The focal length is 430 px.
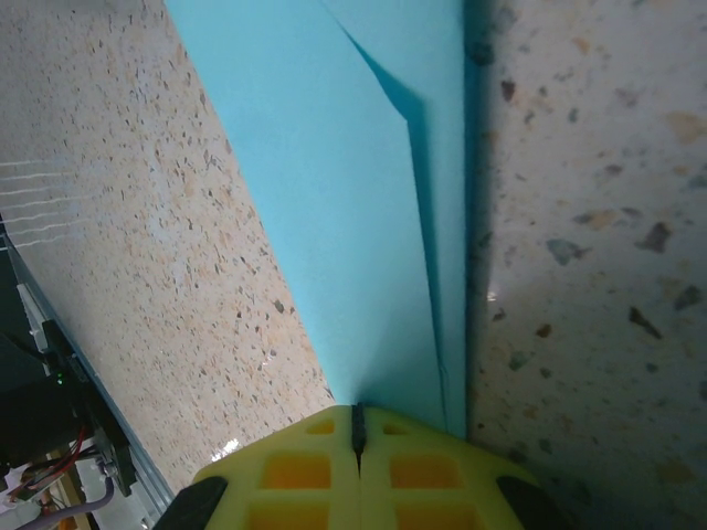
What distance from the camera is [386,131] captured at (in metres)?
0.064

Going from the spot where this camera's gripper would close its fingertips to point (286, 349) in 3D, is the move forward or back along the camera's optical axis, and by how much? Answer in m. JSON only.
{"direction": "forward", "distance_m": 0.018}

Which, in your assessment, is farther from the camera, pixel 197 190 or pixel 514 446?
pixel 197 190

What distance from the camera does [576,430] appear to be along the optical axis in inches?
2.35

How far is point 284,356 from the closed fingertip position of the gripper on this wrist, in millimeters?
31

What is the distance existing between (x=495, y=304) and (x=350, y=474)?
3.3 centimetres

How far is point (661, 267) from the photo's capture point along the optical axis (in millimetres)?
47

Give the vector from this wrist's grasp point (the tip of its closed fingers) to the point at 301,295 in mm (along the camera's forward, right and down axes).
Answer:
(2, -13, -29)

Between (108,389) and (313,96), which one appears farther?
(108,389)

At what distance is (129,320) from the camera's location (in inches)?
8.63

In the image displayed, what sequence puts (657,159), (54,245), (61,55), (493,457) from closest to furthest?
1. (657,159)
2. (493,457)
3. (61,55)
4. (54,245)

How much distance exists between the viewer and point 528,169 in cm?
5.5

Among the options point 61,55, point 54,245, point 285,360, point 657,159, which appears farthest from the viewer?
point 54,245

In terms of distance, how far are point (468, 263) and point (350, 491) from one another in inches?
1.44

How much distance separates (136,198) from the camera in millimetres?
160

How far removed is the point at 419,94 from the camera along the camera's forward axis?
59 millimetres

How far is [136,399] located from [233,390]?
0.153m

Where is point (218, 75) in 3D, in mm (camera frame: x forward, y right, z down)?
(93, -30, -42)

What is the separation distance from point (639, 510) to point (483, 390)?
0.081ft

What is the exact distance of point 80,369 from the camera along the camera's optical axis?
38.3cm

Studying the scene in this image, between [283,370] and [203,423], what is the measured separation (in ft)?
0.275

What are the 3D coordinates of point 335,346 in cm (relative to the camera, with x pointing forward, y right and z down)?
(9.1, -0.4, 1.6)

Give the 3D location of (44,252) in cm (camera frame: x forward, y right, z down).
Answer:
(35.8, -25.9, -1.4)

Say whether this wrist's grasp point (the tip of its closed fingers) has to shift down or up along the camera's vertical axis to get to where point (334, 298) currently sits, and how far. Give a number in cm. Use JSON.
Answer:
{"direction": "up", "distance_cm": 2.9}

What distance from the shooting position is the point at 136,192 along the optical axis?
0.159 metres

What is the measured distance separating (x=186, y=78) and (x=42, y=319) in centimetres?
52.6

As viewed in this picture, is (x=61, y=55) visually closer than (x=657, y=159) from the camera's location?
No
